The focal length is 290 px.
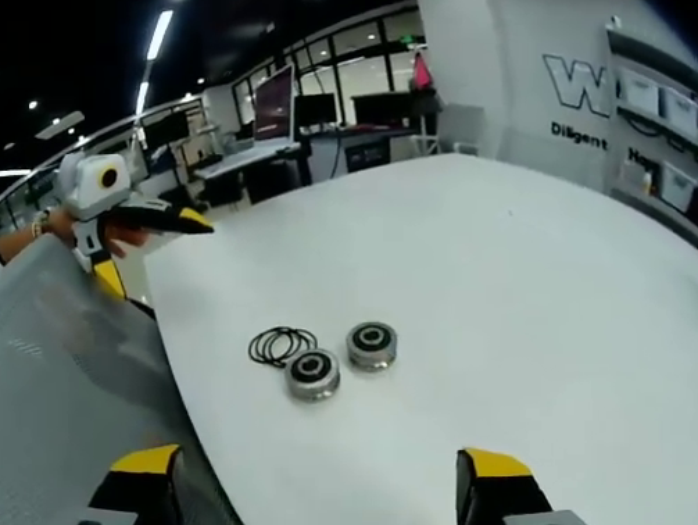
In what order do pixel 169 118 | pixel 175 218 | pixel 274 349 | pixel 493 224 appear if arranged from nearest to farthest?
pixel 274 349
pixel 175 218
pixel 493 224
pixel 169 118

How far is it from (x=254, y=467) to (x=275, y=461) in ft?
0.050

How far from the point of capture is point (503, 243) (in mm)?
391

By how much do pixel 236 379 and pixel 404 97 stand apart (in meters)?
2.945

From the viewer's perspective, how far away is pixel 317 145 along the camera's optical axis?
1953mm

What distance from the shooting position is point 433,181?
0.687 meters

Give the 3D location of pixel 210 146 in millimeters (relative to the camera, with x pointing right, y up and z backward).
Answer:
(-1934, 1754, -3697)

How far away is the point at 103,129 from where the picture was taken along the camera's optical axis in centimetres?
331.6

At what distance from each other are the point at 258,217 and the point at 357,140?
1.655 metres

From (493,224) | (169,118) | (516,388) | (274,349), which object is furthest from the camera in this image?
(169,118)

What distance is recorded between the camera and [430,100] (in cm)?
204.3

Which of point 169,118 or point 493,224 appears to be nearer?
point 493,224

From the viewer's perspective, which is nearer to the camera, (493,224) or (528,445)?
(528,445)

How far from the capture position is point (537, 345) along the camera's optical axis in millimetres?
224

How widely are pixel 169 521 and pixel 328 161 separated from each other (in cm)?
210.5

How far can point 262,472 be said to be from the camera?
15.0 cm

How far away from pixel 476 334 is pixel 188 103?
5.645 meters

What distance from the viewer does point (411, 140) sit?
85.65 inches

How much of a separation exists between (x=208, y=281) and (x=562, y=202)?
0.763 m

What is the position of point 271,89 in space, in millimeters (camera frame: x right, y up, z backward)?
(-219, 540, -769)

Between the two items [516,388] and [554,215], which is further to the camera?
[554,215]

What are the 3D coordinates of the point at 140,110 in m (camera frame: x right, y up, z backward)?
(-3.411, 2.818, -3.633)

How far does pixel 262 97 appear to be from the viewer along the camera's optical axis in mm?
837
